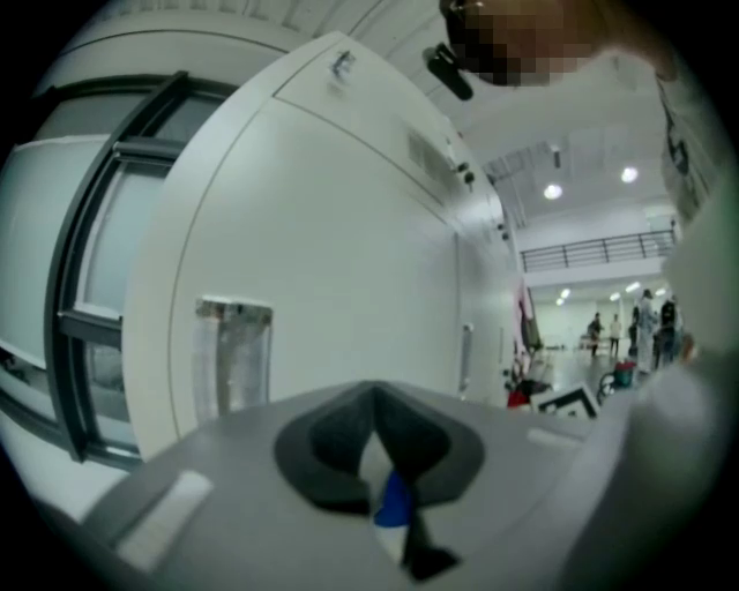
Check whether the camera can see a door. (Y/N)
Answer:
Y
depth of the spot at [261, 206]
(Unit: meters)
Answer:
Its depth is about 0.092 metres.
